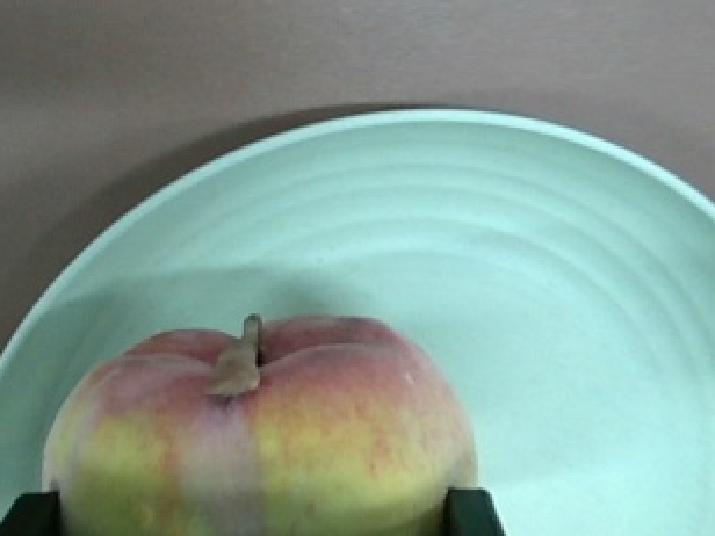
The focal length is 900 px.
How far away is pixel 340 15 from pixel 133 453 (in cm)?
11.8

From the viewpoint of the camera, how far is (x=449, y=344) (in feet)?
0.784

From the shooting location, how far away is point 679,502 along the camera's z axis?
0.259m

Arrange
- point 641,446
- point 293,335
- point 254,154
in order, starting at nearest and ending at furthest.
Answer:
1. point 293,335
2. point 254,154
3. point 641,446

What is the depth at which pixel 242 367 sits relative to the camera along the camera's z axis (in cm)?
15.1

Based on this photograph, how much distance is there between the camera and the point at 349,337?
0.572 ft

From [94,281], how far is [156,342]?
43mm

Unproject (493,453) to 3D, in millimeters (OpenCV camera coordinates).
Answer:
(36, 50, 250)

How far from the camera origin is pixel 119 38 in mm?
207

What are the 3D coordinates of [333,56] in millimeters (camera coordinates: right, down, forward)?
(-6, -51, 216)

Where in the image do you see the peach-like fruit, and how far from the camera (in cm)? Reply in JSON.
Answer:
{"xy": [261, 509], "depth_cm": 13.9}

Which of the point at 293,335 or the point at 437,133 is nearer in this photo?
the point at 293,335

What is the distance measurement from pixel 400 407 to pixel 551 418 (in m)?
0.109

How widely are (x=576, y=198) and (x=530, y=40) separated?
0.041 m

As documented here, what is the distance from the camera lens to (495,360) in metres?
0.242

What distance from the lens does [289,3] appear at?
0.210m

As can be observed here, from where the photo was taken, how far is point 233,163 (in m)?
0.204

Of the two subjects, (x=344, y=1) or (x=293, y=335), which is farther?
(x=344, y=1)
